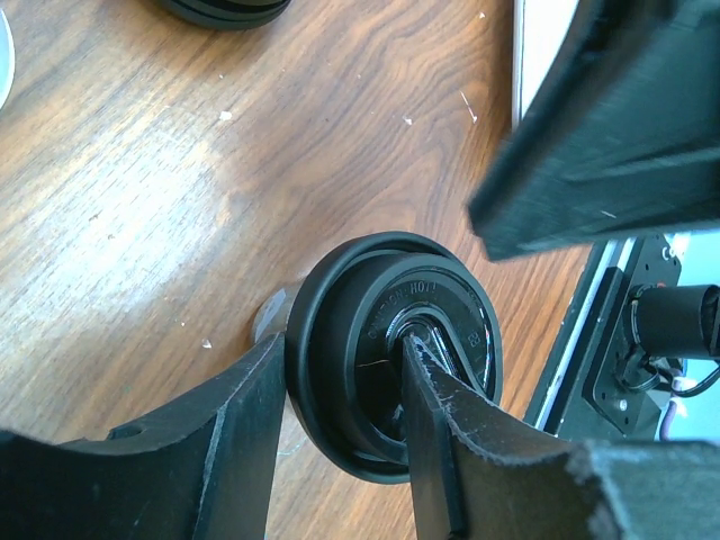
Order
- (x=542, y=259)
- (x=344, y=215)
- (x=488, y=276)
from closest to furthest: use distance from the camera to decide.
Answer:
(x=344, y=215) < (x=488, y=276) < (x=542, y=259)

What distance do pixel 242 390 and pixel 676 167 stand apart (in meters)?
0.134

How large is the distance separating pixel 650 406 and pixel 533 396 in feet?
0.510

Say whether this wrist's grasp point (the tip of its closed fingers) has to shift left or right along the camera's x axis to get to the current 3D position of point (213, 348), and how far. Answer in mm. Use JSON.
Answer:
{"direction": "left", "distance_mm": 67}

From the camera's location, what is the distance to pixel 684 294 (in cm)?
36.1

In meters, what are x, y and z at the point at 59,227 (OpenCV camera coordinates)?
(-0.131, -0.020, 0.184)

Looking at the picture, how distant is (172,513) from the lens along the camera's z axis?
0.057 meters

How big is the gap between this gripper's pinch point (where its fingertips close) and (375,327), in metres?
0.016

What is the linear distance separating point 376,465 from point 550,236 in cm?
9.4

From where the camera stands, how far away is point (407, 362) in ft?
0.397

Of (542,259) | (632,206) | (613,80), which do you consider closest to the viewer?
(613,80)

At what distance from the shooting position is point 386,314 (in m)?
0.141

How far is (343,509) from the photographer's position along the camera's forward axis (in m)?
0.245

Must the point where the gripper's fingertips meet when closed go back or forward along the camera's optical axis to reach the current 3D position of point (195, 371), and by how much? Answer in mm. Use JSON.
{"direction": "forward", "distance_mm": 61}

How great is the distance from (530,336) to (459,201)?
0.397 feet

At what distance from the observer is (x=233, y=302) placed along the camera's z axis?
221mm

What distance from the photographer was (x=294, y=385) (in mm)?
134

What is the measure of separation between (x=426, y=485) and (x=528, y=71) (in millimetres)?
311

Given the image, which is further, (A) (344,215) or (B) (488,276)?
(B) (488,276)

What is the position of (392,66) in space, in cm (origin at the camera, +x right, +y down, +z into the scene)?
(1.6, -13.4, 28.2)

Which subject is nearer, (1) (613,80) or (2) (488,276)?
(1) (613,80)

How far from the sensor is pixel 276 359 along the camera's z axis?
0.124 metres

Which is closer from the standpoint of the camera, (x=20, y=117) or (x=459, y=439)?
(x=459, y=439)

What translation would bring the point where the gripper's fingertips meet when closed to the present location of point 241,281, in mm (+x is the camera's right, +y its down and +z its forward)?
(-56, -20, 75)

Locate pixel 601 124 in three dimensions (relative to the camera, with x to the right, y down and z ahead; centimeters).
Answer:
(6.5, -4.1, 12.0)

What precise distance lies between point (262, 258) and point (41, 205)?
0.097m

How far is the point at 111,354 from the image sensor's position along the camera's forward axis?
19.1 cm
